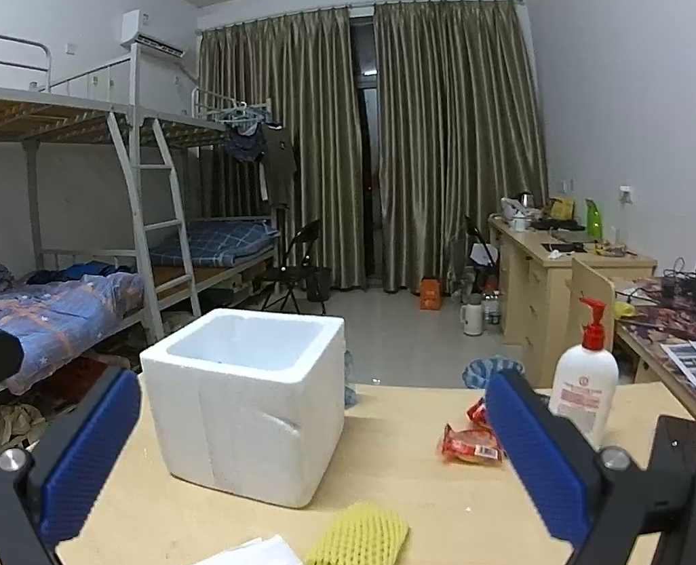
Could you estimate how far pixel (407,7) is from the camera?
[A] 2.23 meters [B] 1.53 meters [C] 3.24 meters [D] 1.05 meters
C
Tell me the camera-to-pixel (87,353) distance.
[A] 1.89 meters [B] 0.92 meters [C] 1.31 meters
A
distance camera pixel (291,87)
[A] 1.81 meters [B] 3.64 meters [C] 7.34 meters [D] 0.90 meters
B
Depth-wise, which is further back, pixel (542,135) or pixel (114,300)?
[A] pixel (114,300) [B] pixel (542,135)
B
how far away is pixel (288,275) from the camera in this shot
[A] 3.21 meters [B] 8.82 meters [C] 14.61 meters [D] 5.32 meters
A
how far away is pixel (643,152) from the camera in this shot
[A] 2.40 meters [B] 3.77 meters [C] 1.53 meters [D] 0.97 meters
C
